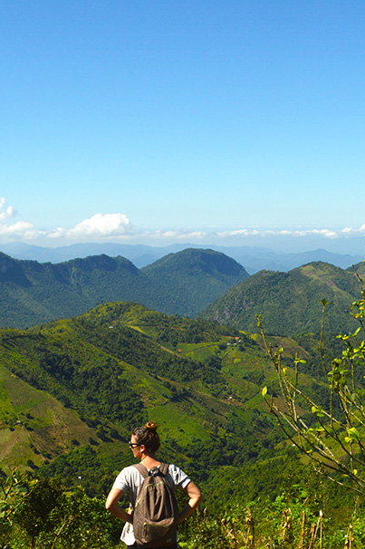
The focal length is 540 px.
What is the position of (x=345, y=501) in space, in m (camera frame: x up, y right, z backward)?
(-20.62, 14.88, -51.15)

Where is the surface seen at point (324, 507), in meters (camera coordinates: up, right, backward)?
(-3.95, 2.42, -9.54)

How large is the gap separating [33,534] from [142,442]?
23.0ft

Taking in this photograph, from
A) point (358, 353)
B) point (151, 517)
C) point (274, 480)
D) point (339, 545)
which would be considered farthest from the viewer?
point (274, 480)

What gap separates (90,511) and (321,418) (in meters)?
7.66

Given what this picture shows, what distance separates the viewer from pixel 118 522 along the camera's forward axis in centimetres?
1154

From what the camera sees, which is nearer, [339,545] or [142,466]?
[142,466]

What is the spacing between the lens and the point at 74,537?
1022 centimetres

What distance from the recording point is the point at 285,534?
30.4ft

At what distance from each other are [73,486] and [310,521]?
605 cm

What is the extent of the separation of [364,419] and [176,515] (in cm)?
211

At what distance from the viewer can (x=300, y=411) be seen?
14.7 feet

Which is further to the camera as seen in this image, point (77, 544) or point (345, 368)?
point (77, 544)

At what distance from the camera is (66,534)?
400 inches

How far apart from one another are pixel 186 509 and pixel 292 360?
2.13 meters

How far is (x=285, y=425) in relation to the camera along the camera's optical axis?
474cm

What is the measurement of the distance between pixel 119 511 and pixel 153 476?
452 mm

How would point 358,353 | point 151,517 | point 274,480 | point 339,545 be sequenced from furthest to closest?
1. point 274,480
2. point 339,545
3. point 151,517
4. point 358,353

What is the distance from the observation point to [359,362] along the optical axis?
4.25 m

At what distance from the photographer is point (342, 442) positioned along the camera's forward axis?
13.2ft

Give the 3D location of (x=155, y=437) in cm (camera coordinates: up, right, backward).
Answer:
(-162, -27, -556)

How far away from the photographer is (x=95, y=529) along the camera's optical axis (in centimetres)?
1030

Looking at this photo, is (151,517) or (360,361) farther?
(151,517)
